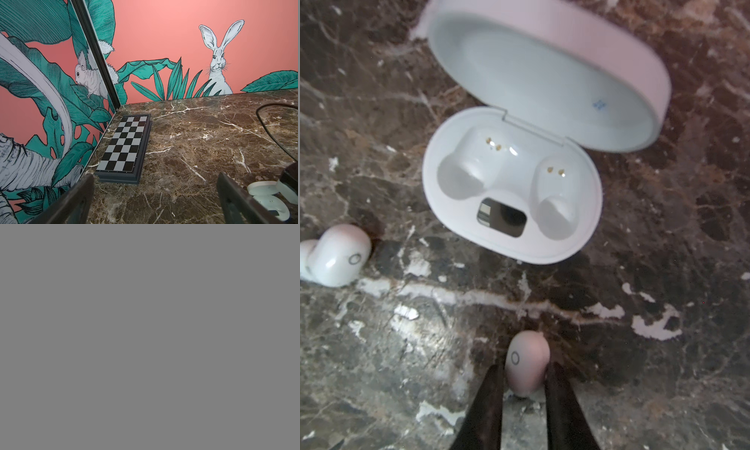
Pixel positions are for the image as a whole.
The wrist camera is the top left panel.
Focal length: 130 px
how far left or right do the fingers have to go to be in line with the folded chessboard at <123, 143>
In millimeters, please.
97 mm left

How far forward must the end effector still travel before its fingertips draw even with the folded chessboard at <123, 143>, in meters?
0.267 m

